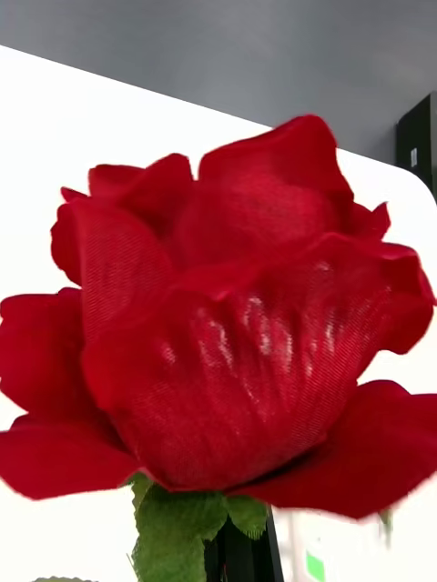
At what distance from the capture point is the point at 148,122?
0.327 meters

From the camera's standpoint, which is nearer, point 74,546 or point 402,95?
point 74,546

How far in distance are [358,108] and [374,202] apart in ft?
4.845

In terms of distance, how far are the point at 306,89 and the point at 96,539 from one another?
5.575 ft

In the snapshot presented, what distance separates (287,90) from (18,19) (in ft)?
3.219

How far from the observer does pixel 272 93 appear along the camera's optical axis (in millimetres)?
1429

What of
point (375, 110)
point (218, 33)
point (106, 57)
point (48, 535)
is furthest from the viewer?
point (375, 110)

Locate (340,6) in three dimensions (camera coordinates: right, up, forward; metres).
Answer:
(0.618, 1.391, 1.721)

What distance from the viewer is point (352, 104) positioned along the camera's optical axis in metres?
1.590

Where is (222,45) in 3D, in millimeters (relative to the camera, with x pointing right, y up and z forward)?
(34, 978, 1398)

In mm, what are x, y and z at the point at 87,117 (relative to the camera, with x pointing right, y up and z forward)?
(-109, 152, 308)

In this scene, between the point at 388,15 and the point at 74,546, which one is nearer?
the point at 74,546

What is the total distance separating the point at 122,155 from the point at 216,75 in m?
1.260

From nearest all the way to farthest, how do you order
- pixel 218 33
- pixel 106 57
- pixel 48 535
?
pixel 48 535 → pixel 106 57 → pixel 218 33

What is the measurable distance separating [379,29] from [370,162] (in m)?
1.924

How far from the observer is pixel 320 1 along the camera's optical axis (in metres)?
1.677

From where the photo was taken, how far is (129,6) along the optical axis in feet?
4.229

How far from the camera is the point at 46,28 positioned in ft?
3.781

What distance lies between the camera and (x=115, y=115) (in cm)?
31.7

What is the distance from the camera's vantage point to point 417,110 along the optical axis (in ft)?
5.018

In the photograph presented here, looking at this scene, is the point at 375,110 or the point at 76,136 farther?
the point at 375,110

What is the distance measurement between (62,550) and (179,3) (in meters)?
1.730

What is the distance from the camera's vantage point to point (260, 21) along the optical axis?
1.504 metres
